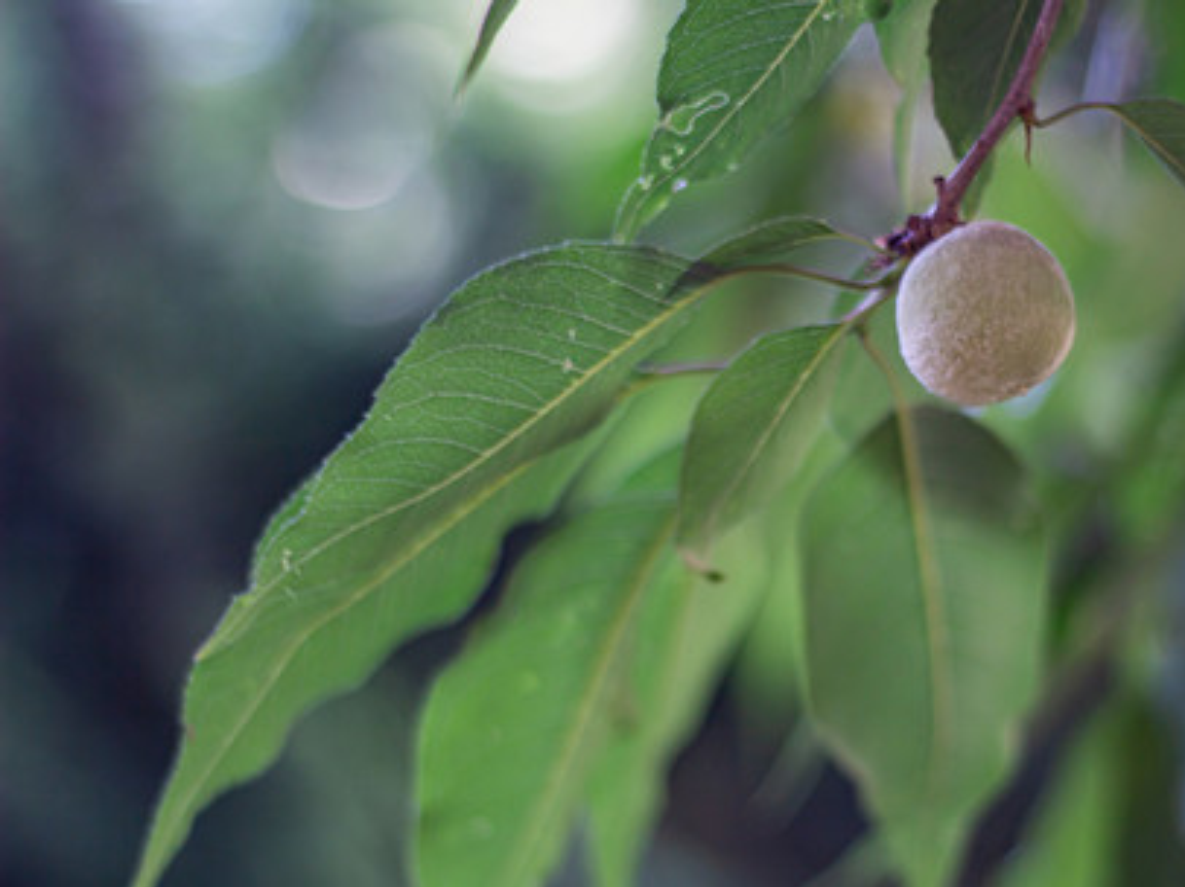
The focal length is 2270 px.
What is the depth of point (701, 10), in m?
0.314
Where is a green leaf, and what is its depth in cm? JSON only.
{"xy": [415, 503], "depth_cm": 33.1}
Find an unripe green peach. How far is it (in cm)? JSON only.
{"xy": [985, 313], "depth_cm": 30.8}
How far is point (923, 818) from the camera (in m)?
0.453
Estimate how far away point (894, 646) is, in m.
0.445
